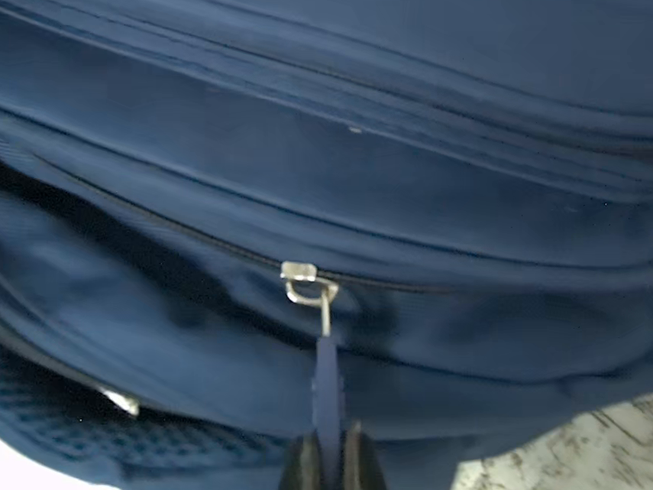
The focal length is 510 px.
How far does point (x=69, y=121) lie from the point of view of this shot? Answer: Estimated at 10.6 cm.
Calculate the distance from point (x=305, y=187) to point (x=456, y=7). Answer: Close to 4.4 cm.
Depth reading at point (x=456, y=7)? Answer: That's 9.4 cm.
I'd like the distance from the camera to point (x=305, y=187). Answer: About 10.5 cm.
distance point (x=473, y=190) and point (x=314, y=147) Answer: About 3.4 cm.
